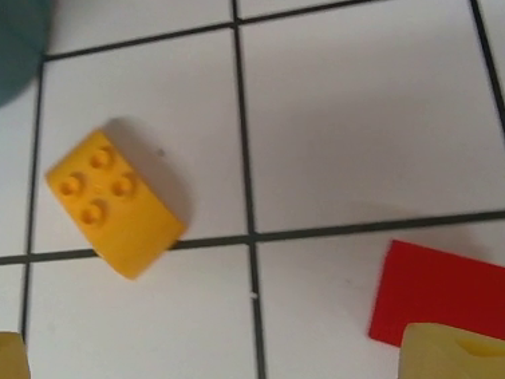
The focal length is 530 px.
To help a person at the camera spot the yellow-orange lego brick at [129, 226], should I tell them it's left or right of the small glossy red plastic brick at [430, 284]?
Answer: left
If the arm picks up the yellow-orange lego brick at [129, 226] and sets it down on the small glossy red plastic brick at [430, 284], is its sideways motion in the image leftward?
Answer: no
